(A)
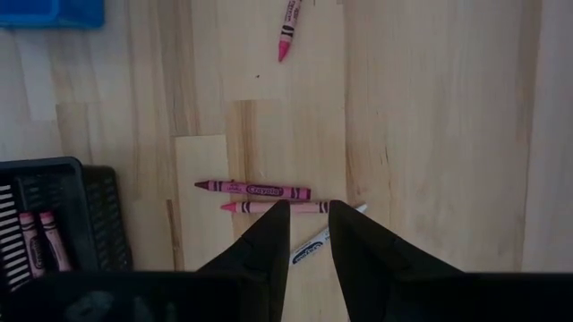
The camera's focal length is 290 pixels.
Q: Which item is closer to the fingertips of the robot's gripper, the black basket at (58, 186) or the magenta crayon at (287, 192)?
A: The magenta crayon.
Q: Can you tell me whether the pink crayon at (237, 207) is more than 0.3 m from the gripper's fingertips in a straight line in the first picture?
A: No.
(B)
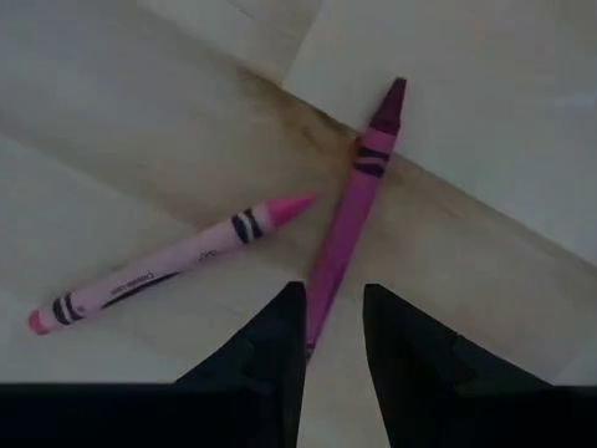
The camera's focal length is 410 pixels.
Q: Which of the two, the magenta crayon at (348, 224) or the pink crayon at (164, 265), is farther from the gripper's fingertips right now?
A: The pink crayon.
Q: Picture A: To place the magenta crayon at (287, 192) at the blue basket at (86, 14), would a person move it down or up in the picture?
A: Up.
